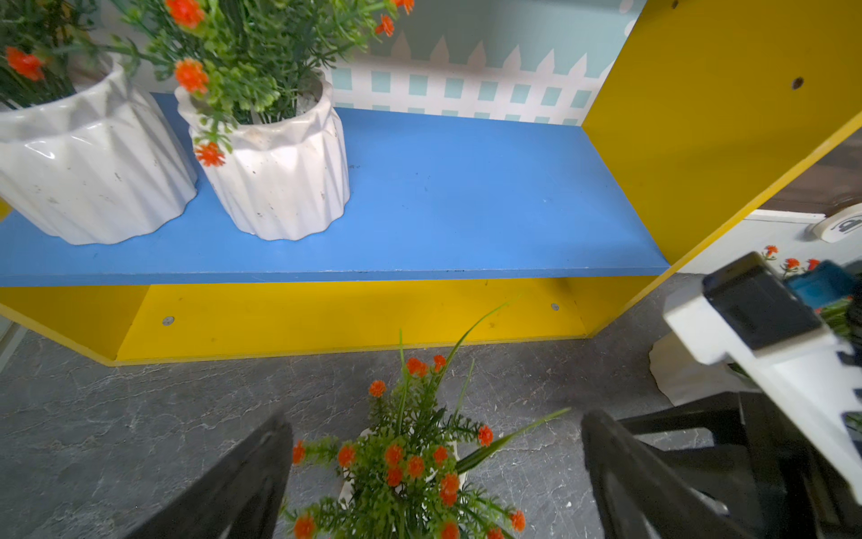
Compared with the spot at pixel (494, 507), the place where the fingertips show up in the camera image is higher.
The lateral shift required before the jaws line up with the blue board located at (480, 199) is 4.1 cm right.
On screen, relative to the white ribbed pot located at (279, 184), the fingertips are lower.
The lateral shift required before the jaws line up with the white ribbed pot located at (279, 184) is 9.3 cm left.
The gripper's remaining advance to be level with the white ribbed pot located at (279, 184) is 11.8 cm.
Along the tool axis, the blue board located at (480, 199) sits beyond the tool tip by 20.3 cm.
